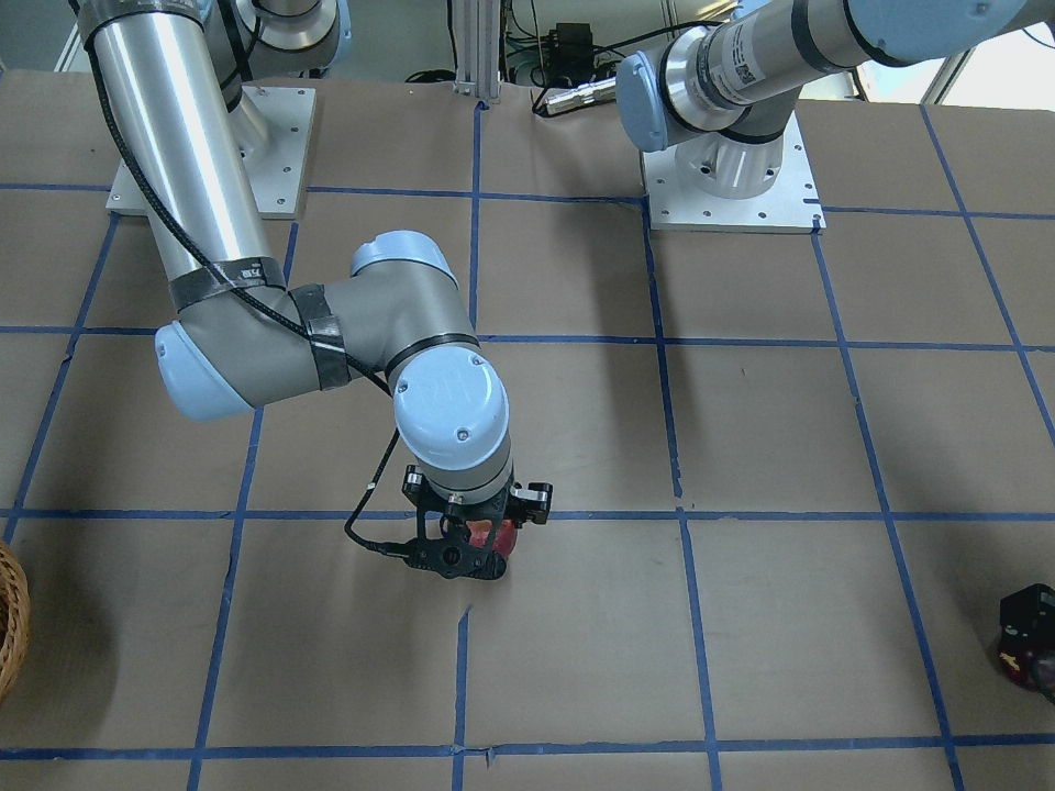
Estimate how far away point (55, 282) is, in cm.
98.5
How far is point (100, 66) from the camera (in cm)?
53.7
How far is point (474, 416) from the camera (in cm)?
50.7
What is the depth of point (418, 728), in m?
0.741
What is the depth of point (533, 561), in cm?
83.1
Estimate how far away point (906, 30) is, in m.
0.566
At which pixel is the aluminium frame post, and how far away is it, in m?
(477, 21), 1.089 m
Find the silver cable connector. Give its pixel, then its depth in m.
(578, 97), 1.171 m
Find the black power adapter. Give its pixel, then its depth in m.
(569, 51), 2.236 m
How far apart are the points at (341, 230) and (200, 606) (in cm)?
51.9
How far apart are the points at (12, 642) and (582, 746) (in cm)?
53.7
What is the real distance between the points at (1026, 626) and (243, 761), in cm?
75.0
